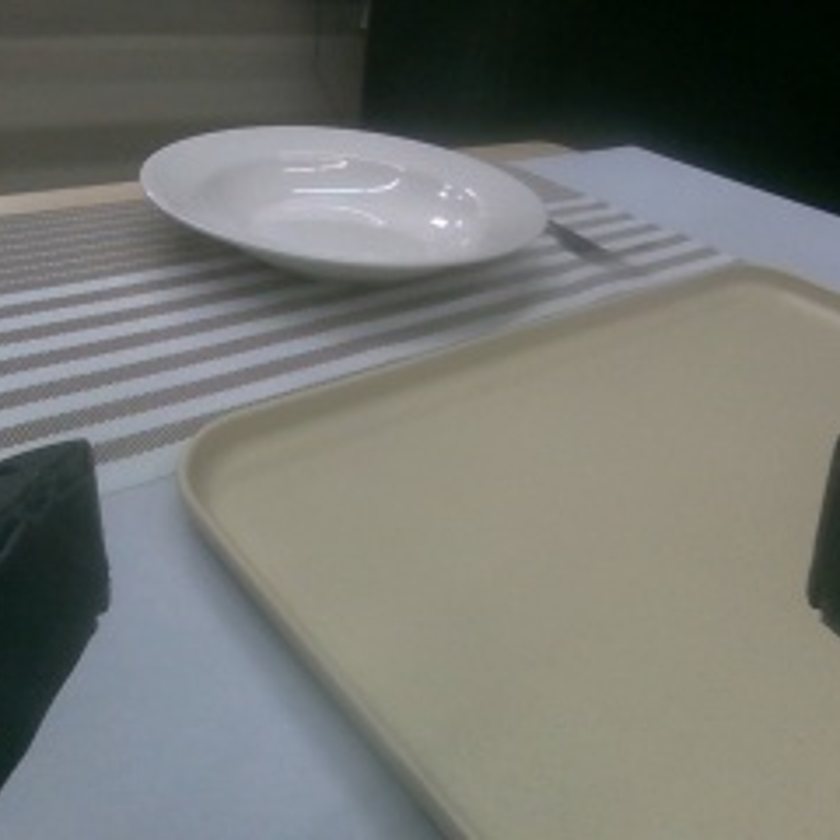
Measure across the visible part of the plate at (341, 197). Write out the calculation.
Real size ≈ 20.3 cm
Edges: (140, 183), (544, 224)
Size in the image = sqrt((544 - 140)^2 + (224 - 183)^2) = 406 px
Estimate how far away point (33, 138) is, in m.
1.412
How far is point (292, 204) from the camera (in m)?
0.449
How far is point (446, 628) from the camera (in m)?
0.205
